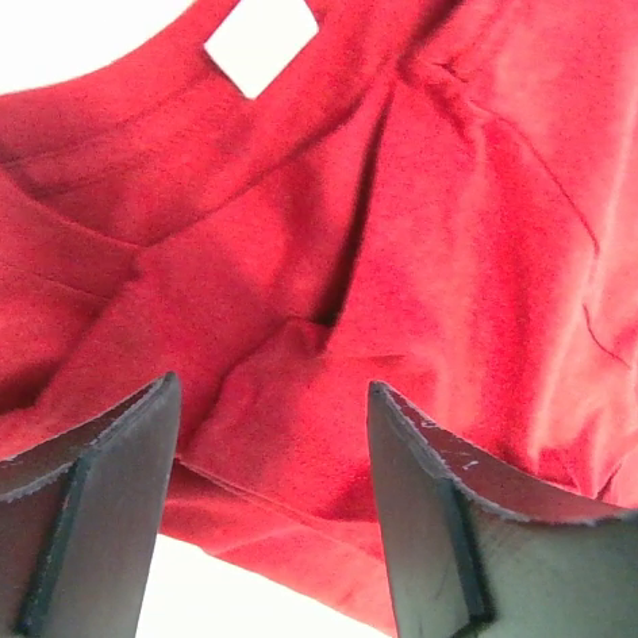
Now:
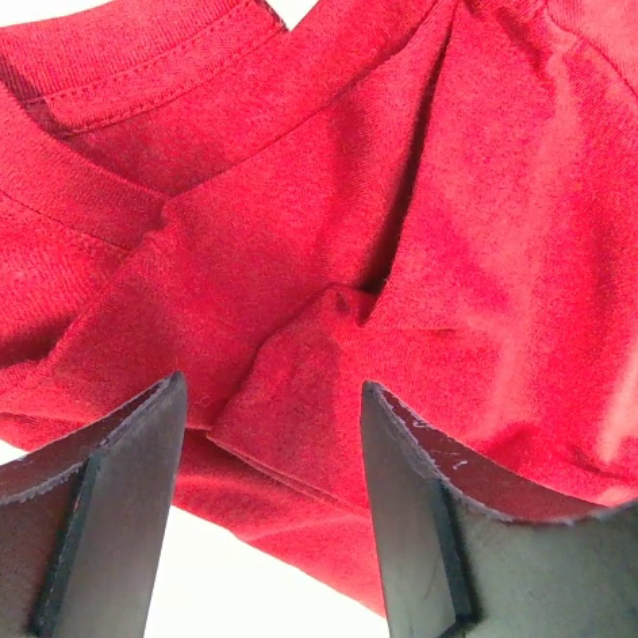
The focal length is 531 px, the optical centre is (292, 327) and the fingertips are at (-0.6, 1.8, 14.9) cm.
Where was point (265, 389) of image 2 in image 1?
[232, 414]
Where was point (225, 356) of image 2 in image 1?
[194, 387]
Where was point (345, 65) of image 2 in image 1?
[300, 128]
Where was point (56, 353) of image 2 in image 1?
[42, 399]
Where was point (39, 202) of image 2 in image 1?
[18, 257]
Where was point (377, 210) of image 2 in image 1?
[329, 254]
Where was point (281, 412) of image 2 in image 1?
[246, 435]
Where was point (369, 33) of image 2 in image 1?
[320, 100]
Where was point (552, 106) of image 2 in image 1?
[473, 163]
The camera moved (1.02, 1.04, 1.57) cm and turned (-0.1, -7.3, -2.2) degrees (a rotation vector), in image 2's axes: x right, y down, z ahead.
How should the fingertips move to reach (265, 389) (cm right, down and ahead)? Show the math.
Match in image 1: (232, 414)
Lens distortion: small
Corrected for the turn = (232, 414) rotated by (0.1, 7.3, 2.2) degrees = (297, 411)
Shift in x = 297 - 265 = 32 px
Pixels from centre = 297 - 292 = 5 px
Depth = (focal length × move right - pixels from centre × move ahead) / shift = (531 × 1.02 - 5 × 1.57) / 32 = (541.62 - 7.85) / 32 = 533.77 / 32 = 16.7 cm
Right of the camera = (x - centre x) × depth / focal length = (265 - 292) × 16.7 / 531 = -0.8 cm
Down from the camera = (y - centre y) × depth / focal length = (389 - 327) × 16.7 / 531 = 1.9 cm
From the fingertips = (right, down, depth) - fingertips = (-0.8, 1.9, 16.7) - (-0.6, 1.8, 14.9) = (-0.2, 0.1, 1.8) cm
Between the fingers? maybe
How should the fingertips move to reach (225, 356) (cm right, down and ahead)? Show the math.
Match in image 1: (194, 387)
Lens distortion: small
Corrected for the turn = (194, 387) rotated by (0.1, 7.3, 2.2) degrees = (261, 383)
Shift in x = 261 - 225 = 36 px
Pixels from centre = 261 - 292 = -31 px
Depth = (focal length × move right - pixels from centre × move ahead) / shift = (531 × 1.02 - (-31) × 1.57) / 36 = (541.62 - (-48.67)) / 36 = 590.29 / 36 = 16.4 cm
Right of the camera = (x - centre x) × depth / focal length = (225 - 292) × 16.4 / 531 = -2.1 cm
Down from the camera = (y - centre y) × depth / focal length = (356 - 327) × 16.4 / 531 = 0.9 cm
From the fingertips = (right, down, depth) - fingertips = (-2.1, 0.9, 16.4) - (-0.6, 1.8, 14.9) = (-1.5, -0.9, 1.5) cm
Between the fingers? no
